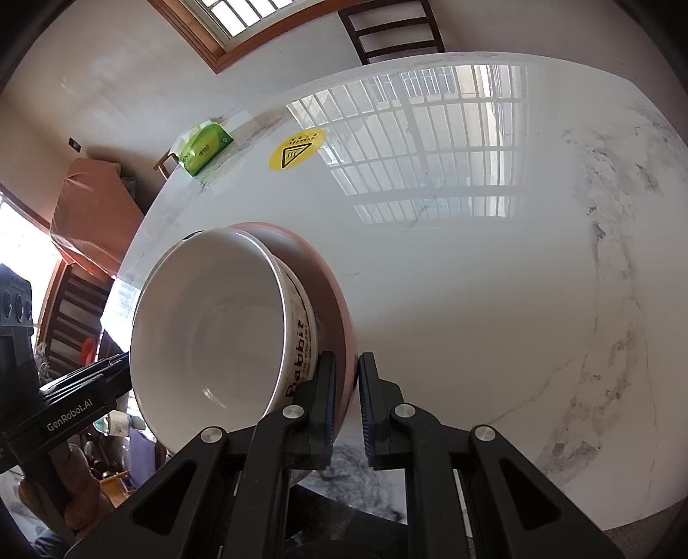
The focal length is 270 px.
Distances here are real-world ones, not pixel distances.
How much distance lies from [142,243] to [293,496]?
0.654m

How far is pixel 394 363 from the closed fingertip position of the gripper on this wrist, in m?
0.055

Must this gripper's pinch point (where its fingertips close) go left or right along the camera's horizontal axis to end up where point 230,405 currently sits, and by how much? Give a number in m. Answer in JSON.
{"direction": "left", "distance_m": 0.069}

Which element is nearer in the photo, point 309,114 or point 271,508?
point 271,508

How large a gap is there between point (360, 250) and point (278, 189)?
164 mm

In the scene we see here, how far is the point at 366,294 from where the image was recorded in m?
0.201

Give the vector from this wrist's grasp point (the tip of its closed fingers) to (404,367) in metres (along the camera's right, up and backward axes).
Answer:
(0.040, -0.013, -0.038)

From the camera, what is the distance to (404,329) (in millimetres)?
178

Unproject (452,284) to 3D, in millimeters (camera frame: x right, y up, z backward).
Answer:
(77, 6, -176)

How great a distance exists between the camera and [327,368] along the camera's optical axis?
10.1cm

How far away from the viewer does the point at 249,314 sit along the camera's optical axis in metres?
0.152

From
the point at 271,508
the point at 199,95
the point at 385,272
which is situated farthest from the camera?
the point at 199,95

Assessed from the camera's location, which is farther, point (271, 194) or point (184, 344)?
point (271, 194)

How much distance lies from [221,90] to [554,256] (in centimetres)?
152.8

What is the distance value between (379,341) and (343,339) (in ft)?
0.247

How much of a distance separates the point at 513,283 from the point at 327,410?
0.151 meters

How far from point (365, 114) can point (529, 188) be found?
252 mm

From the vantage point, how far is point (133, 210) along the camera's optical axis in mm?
1641

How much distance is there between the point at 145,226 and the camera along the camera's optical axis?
0.565 m

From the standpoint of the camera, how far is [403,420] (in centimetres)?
7.3

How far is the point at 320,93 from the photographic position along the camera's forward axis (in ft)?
1.381

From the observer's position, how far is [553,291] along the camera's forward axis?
141 mm

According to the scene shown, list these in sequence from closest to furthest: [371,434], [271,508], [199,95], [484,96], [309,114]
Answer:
[271,508] → [371,434] → [484,96] → [309,114] → [199,95]

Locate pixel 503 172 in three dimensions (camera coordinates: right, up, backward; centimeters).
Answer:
(14.6, 10.9, -19.1)

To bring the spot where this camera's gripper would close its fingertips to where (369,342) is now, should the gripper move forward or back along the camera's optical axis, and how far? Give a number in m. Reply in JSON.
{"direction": "forward", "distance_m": 0.056}

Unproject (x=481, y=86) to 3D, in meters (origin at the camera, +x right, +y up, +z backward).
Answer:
(0.199, 0.296, -0.254)
